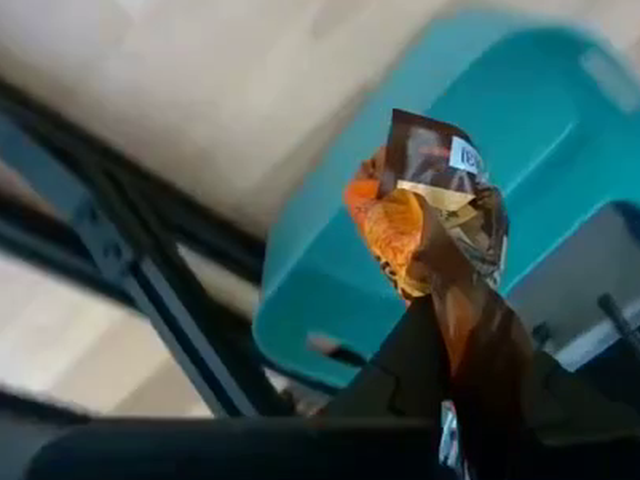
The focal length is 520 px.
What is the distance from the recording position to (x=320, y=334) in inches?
12.75

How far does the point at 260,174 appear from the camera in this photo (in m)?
0.30

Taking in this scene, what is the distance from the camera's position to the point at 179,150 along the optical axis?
0.921 feet

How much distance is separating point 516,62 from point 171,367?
0.993ft

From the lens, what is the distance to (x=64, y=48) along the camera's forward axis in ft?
0.80

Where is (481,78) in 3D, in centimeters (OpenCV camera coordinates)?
(8.8, -8.8, 27.2)

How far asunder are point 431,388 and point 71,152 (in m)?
0.23

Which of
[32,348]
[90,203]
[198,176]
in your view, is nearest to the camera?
[90,203]

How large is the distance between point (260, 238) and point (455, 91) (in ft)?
0.47

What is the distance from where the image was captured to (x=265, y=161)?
0.29 meters

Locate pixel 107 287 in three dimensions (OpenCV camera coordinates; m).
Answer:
(-0.116, 0.026, 0.301)

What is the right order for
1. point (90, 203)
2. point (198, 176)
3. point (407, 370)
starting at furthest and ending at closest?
point (198, 176) > point (90, 203) > point (407, 370)

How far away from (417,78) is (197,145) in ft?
0.39

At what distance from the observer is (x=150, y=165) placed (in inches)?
11.18

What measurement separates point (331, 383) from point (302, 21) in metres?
0.20

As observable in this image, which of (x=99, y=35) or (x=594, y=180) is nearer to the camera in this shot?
(x=99, y=35)

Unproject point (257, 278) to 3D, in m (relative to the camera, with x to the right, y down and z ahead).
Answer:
(-0.036, 0.023, 0.316)

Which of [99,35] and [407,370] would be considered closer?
[407,370]

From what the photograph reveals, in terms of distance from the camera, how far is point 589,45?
9.75 inches

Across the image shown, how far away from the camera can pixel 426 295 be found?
0.10 meters

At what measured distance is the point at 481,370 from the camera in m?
0.07

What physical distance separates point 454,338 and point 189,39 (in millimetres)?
211

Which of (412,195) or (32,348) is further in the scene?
(32,348)
